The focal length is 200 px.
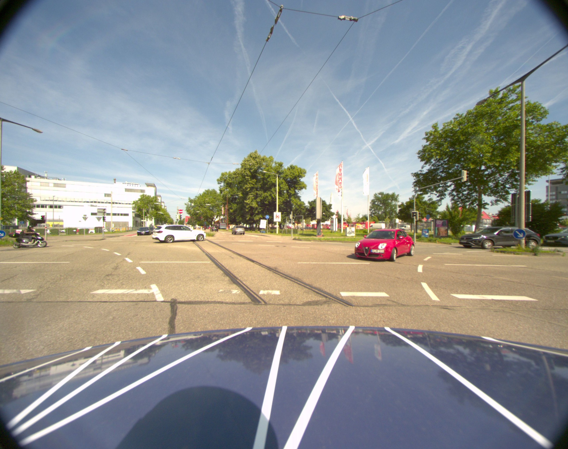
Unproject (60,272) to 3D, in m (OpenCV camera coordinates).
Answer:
(-8.22, 1.67, 7.29)

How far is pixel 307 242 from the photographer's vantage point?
2073 centimetres

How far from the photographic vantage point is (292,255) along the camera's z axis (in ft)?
37.1

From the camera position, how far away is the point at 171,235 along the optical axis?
1785cm

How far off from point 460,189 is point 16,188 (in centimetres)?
7437

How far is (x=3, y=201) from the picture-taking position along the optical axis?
3926 cm

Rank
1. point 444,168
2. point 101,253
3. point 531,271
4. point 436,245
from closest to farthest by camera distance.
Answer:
1. point 531,271
2. point 101,253
3. point 436,245
4. point 444,168

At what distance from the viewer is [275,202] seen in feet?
179

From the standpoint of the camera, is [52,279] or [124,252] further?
[124,252]

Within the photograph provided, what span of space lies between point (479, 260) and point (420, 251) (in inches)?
136

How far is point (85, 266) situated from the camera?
27.2 feet

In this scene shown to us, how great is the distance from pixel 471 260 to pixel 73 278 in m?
16.4

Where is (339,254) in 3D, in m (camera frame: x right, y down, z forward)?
(3.24, 1.63, 11.79)

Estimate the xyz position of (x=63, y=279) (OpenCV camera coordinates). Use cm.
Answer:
(-705, 168, 633)

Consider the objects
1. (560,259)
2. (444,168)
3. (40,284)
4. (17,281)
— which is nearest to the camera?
(40,284)

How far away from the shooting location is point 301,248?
1447 cm

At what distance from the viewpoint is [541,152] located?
15.1 meters

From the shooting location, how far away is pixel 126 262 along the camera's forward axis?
9.17m

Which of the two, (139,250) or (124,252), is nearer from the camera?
(124,252)

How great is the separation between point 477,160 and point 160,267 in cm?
2450

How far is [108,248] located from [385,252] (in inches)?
732

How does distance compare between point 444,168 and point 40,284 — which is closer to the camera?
point 40,284

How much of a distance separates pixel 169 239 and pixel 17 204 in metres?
50.4
